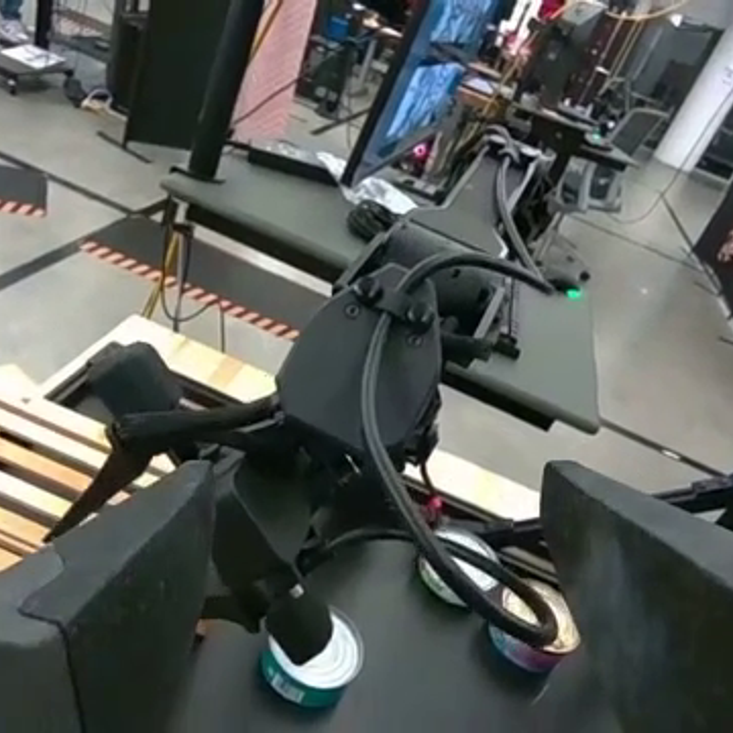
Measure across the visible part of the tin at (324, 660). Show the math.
Real span ≈ 8.6 cm
Endpoints: (272, 685), (360, 644)
Span in pixels = sqrt((360 - 272)^2 + (685 - 644)^2) = 97 px
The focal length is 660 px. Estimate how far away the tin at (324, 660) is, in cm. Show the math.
Distance from the camera = focal length * real span / span in pixels = 660 * 8.6 / 97 = 58.5 cm
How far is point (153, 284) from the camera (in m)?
2.677
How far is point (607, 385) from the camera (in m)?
3.166
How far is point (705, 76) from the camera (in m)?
5.068
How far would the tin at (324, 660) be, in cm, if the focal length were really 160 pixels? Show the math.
Distance from the camera = focal length * real span / span in pixels = 160 * 8.6 / 97 = 14.2 cm
